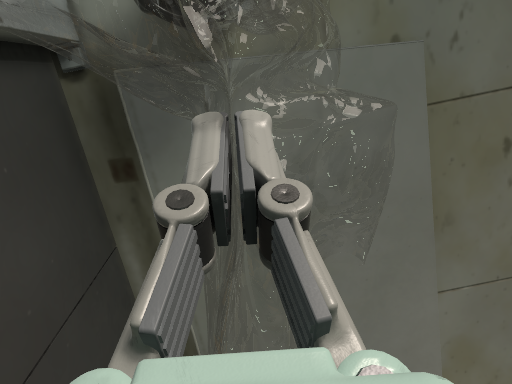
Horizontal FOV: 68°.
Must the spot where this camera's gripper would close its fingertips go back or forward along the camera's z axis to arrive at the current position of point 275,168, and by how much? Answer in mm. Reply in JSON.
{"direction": "back", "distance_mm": 22}

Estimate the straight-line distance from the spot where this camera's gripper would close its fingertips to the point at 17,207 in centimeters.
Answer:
65.5

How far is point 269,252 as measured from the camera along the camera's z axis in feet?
0.360

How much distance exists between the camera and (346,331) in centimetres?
8.1

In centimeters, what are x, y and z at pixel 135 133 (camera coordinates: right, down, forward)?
(-32.1, -15.6, 101.0)

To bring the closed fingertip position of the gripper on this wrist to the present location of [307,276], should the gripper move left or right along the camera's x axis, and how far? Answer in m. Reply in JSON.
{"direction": "right", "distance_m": 0.019}

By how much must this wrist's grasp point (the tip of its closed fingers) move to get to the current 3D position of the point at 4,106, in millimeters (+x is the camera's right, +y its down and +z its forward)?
(-438, -140, 538)

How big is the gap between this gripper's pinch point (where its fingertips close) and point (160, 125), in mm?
920

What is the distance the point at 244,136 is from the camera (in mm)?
125

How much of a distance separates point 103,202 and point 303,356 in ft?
3.590

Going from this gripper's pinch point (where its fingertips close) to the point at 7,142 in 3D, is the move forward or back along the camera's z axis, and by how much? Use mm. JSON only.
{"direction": "forward", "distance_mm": 525}

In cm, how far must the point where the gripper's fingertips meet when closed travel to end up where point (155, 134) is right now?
92.6

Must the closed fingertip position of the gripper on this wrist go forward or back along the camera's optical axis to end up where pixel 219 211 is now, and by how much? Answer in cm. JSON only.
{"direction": "back", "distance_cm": 2.5}

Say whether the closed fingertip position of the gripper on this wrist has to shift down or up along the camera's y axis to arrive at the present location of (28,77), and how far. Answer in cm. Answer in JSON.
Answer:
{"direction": "up", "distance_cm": 22.1}

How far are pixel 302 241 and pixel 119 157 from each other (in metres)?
1.018

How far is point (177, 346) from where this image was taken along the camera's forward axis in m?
0.088

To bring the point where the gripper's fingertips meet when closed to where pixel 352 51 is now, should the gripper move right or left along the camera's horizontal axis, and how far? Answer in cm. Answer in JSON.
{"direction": "right", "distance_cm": 25.6}

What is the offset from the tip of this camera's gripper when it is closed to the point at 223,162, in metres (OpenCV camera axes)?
(-0.002, 0.002, -0.020)

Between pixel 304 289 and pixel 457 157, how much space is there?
3.785 ft

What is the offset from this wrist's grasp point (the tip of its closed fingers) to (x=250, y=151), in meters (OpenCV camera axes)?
(0.006, -0.001, -0.018)
